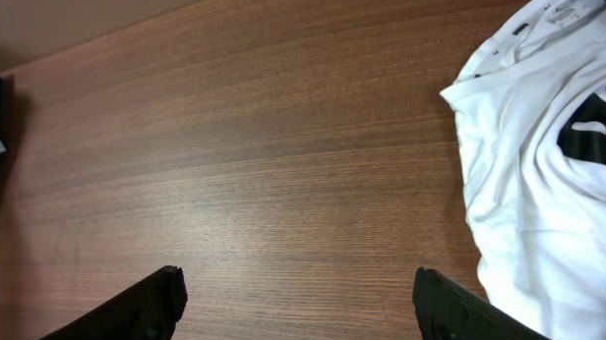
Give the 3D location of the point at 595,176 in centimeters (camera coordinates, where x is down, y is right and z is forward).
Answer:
(0.4, 19.7, 21.5)

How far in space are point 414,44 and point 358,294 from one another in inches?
9.00

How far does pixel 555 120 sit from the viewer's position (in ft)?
0.751

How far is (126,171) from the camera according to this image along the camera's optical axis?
386 millimetres

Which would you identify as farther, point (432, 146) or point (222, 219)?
point (222, 219)

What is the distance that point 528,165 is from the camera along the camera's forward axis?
0.229m

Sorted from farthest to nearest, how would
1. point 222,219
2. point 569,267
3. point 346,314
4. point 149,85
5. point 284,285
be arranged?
point 149,85 > point 222,219 > point 284,285 > point 346,314 > point 569,267

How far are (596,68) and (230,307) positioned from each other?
35.1 cm

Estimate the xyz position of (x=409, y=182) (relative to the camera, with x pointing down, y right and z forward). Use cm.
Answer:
(1.0, 8.9, 26.8)

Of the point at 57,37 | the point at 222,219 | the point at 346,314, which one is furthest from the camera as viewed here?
the point at 57,37

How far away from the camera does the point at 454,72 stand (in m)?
0.277

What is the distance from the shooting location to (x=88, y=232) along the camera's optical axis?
384 mm

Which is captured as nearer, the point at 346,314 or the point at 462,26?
the point at 346,314

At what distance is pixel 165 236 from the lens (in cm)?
34.2

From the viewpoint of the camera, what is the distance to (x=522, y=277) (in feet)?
0.697

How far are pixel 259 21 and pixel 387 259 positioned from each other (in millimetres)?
295

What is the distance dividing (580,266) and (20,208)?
62.4 centimetres

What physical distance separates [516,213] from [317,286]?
0.162 meters

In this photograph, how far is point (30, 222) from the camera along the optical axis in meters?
0.426

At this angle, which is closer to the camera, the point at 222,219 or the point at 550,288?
the point at 550,288

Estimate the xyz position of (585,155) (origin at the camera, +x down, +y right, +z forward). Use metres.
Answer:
(-0.010, 0.194, 0.219)

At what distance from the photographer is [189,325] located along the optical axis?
30.7cm

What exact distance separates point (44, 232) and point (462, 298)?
0.509 m
